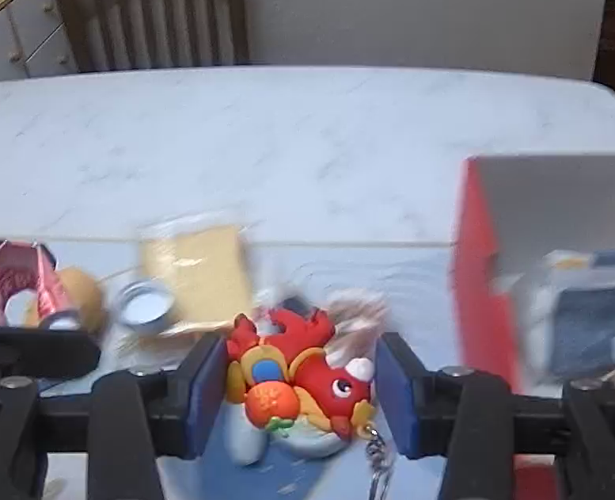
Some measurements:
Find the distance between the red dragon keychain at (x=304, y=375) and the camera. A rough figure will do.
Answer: 146 mm.
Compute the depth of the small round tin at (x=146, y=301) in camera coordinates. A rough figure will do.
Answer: 379 mm.
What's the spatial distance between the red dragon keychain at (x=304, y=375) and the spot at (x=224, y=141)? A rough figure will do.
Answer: 461 mm.
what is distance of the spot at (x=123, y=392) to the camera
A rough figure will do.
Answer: 93 mm.
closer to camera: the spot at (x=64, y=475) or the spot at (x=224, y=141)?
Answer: The spot at (x=64, y=475).
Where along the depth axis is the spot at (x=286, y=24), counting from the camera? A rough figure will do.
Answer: 1299 mm.
